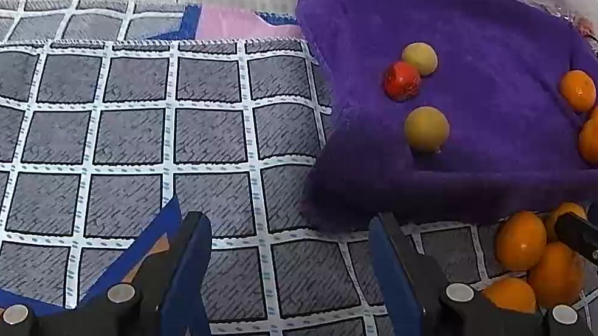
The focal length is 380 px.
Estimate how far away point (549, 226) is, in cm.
19.3
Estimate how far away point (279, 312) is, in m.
0.14
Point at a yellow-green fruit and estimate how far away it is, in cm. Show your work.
Pixel: (425, 124)
Endpoints: (427, 106), (427, 152)
Size in the image = 152 − 106 = 46 px
Actual size ≈ 2.6 cm
Depth = focal length × actual size / size in the image = 380 × 2.6 / 46 = 21.5 cm
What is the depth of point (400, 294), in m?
0.08
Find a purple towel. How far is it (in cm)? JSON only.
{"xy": [510, 155], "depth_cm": 23.2}
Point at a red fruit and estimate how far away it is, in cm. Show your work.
Pixel: (402, 81)
Endpoints: (398, 100), (405, 61)
Size in the image = √((405 − 398)² + (100 − 61)²) = 40 px
Actual size ≈ 2.4 cm
Depth = focal length × actual size / size in the image = 380 × 2.4 / 40 = 22.8 cm
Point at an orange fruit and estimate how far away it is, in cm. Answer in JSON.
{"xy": [520, 240], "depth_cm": 17.0}
